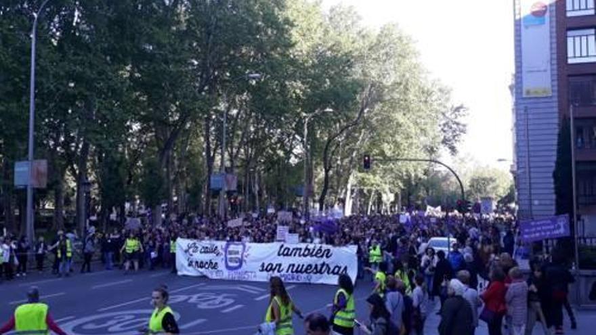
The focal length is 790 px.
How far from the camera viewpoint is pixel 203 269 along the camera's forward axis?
90.7ft

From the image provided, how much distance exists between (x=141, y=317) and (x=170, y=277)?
10221 mm

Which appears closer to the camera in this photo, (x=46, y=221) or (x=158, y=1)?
(x=158, y=1)

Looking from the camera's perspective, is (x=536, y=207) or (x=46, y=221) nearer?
(x=536, y=207)

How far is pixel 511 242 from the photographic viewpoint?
30969mm

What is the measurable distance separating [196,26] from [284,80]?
6739 millimetres

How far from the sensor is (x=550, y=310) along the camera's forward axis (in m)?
15.4

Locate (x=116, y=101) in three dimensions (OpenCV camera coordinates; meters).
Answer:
(-8.97, -3.25, 38.91)

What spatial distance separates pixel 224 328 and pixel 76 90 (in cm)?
2293

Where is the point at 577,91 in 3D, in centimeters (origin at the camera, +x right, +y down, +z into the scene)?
(1575, -432, 4431)

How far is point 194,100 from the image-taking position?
145 feet

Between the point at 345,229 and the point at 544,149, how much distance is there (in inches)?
628

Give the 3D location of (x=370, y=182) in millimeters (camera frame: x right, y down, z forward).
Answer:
(7084, 1463, 77188)

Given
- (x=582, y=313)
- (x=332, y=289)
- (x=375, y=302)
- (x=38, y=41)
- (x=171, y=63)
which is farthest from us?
(x=171, y=63)

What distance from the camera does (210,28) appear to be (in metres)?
47.3

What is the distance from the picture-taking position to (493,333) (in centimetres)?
1341

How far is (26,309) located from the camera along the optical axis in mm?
9617

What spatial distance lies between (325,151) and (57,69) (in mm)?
30397

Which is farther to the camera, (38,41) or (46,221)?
(46,221)

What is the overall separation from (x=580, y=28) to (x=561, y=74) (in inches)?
110

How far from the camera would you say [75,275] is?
29016mm

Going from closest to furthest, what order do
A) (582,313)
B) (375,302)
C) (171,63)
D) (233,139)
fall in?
(375,302) < (582,313) < (171,63) < (233,139)

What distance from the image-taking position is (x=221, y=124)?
2248 inches
